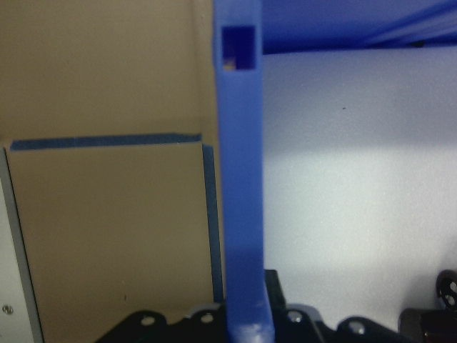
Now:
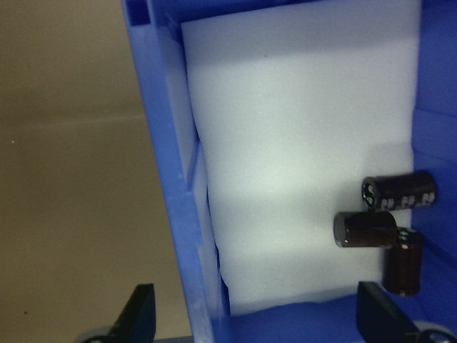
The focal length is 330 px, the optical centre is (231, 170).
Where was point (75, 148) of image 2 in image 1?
out of view
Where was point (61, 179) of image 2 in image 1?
out of view
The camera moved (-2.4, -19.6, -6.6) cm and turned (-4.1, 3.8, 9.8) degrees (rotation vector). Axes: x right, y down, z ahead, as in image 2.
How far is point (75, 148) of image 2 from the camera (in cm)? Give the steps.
Match in image 1: out of view, so can't triangulate
Depth by eye ≈ 29.3 cm
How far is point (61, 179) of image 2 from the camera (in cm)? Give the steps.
Match in image 1: out of view, so can't triangulate
Depth by eye ≈ 29.9 cm
